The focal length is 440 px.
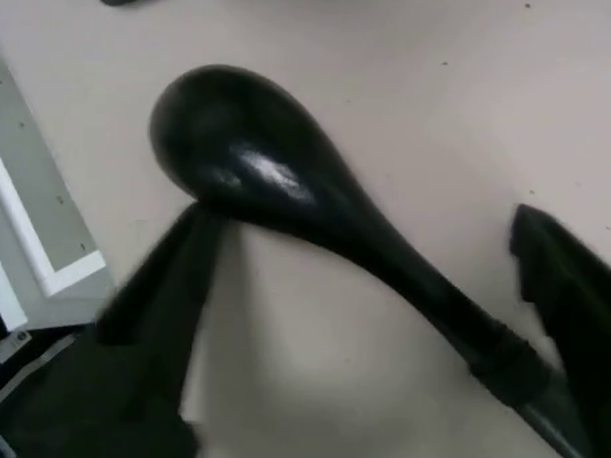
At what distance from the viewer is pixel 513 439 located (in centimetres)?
11.3

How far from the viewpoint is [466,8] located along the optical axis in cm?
14.0

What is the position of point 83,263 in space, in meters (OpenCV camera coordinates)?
(-0.209, 0.033, 0.424)

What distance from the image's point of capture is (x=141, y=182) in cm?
13.3

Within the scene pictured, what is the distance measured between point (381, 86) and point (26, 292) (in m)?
0.393

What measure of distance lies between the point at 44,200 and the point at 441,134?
1.571 ft

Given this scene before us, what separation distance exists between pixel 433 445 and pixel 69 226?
49.8cm

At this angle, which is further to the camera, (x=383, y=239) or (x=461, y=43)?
(x=461, y=43)

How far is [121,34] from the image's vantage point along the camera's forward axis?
140 mm

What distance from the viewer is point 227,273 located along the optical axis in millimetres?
122

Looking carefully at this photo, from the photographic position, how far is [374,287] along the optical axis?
0.394 feet

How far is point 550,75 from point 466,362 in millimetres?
97

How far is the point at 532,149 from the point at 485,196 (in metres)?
0.023

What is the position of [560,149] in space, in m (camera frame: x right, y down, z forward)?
(0.082, -0.025, 0.132)

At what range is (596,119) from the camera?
13.3 centimetres

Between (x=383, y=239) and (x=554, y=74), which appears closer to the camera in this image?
(x=383, y=239)

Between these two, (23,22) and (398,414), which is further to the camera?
(23,22)

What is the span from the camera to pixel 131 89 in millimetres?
137

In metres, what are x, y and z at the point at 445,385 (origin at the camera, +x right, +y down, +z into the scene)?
(0.038, 0.043, 0.116)

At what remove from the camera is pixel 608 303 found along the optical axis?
7.9 cm

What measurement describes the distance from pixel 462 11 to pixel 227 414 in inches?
5.71
